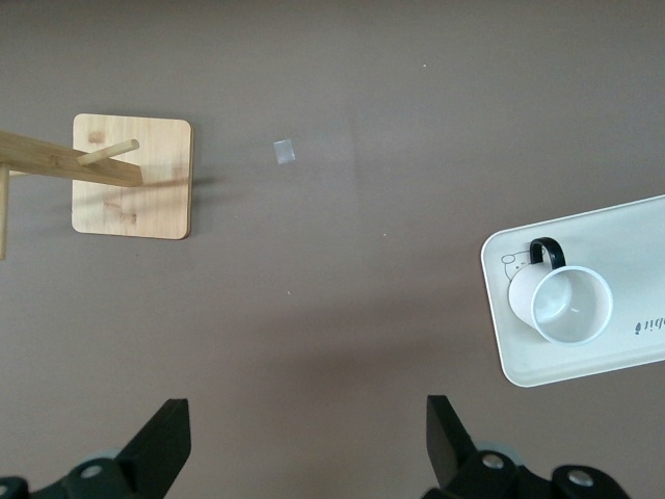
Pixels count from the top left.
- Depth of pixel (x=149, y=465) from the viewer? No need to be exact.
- 12 cm
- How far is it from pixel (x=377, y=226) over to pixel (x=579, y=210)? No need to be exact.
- 27 cm
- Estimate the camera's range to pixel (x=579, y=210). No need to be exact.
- 53 cm
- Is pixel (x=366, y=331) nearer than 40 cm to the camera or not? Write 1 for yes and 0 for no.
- 0
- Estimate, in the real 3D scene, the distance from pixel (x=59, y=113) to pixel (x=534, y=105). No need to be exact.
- 64 cm
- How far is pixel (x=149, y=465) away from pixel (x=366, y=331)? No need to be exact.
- 45 cm
